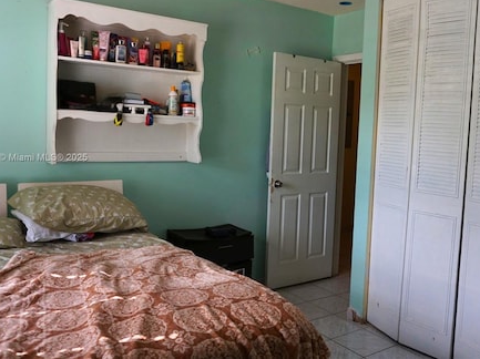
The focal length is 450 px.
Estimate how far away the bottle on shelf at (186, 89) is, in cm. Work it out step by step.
Opposite edges: (184, 79), (186, 102)
Real size ≈ 17.5 cm
Size in pixels = √((186 − 184)² + (102 − 79)²) = 23 px
Depth = focal length × real size / size in pixels = 450 × 17.5 / 23 = 342.4 cm
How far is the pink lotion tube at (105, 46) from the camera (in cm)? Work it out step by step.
Opposite edges: (104, 30), (102, 61)
Real size ≈ 19.4 cm
Size in pixels = √((104 − 102)² + (61 − 30)²) = 31 px
Depth = focal length × real size / size in pixels = 450 × 19.4 / 31 = 281.6 cm
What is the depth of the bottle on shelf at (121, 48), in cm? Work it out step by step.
Opposite edges: (121, 36), (120, 62)
Real size ≈ 17.1 cm
Size in pixels = √((121 − 120)² + (62 − 36)²) = 26 px
Depth = focal length × real size / size in pixels = 450 × 17.1 / 26 = 296.0 cm
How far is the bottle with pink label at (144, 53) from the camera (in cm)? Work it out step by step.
Opposite edges: (146, 37), (146, 65)
Real size ≈ 19.4 cm
Size in pixels = 65 − 37 = 28 px
Depth = focal length × real size / size in pixels = 450 × 19.4 / 28 = 311.8 cm
